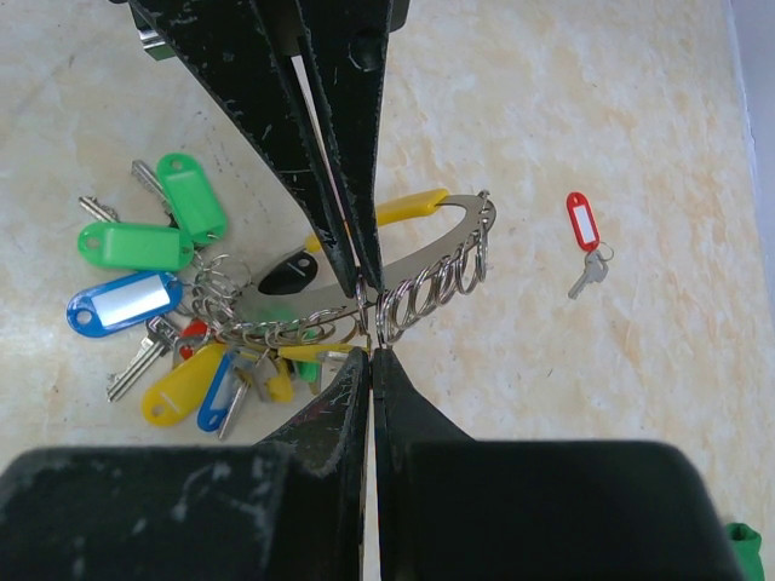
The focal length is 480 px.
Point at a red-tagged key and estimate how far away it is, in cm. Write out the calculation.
Pixel: (579, 208)
Opposite edges: (574, 193), (591, 250)
Size in pixels = √((591 - 574)² + (250 - 193)²) = 59 px
True size ≈ 4.7 cm
Distance = focal length · true size / size in pixels = 480 · 4.7 / 59 = 38.2 cm
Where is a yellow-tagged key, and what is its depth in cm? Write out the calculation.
Pixel: (176, 396)
Opposite edges: (175, 369), (201, 403)
Size in pixels = √((201 - 175)² + (403 - 369)²) = 43 px
True size ≈ 2.0 cm
Distance = focal length · true size / size in pixels = 480 · 2.0 / 43 = 22.3 cm
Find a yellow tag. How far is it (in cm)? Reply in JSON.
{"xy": [429, 206], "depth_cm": 21.5}
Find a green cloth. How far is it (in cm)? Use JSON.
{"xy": [746, 541], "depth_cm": 38.5}
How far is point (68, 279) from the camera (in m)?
0.21
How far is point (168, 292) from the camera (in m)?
0.23
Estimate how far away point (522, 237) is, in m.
0.35
